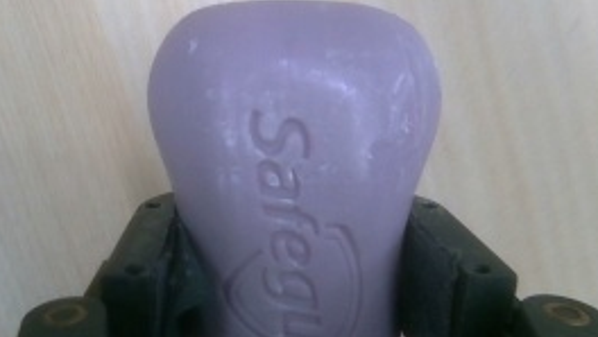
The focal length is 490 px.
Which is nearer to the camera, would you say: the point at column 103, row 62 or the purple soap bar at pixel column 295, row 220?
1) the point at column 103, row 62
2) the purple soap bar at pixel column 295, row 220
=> 2) the purple soap bar at pixel column 295, row 220
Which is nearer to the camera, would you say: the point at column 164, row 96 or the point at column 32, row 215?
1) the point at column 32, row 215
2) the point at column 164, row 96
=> 2) the point at column 164, row 96
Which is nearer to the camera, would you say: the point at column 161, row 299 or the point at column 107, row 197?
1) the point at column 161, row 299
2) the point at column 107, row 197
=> 1) the point at column 161, row 299
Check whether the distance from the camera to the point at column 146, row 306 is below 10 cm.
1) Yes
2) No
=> 1) Yes
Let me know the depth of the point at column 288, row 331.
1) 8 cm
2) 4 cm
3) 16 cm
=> 1) 8 cm
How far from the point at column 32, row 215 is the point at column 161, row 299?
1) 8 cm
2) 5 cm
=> 1) 8 cm
